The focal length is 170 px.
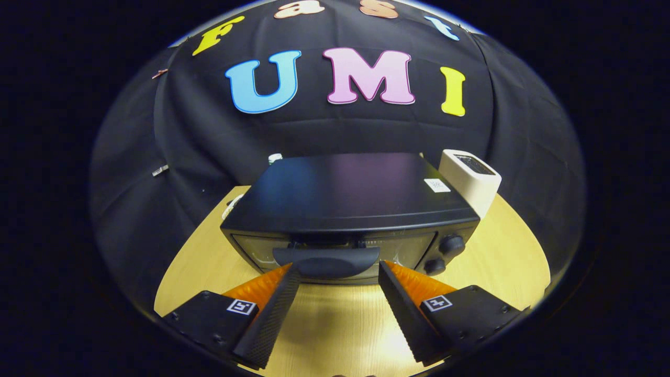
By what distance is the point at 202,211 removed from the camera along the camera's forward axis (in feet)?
2.463

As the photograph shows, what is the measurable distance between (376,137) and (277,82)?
53.3 cm

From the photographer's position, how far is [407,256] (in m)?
0.186

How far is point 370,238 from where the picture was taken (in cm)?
16.2

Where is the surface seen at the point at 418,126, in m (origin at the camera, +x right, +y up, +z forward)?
(0.373, 0.371, 0.689)

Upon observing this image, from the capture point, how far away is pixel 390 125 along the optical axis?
687 millimetres

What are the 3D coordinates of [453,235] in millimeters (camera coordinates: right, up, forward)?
(132, -54, 163)

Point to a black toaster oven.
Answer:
(350, 196)

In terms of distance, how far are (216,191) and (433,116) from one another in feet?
3.966

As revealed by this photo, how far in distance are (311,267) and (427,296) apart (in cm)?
10.7

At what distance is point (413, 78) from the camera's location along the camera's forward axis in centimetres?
54.7

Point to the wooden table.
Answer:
(502, 256)

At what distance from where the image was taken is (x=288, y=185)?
0.235 m

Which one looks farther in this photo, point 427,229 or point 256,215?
point 256,215

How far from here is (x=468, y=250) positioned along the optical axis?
0.286 meters

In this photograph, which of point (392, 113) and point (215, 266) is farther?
point (392, 113)

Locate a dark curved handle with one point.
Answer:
[325, 259]

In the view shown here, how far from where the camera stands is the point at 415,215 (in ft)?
0.547

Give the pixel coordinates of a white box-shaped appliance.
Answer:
(470,180)

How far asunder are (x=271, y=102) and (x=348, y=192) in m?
0.668

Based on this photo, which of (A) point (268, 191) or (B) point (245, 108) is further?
(B) point (245, 108)
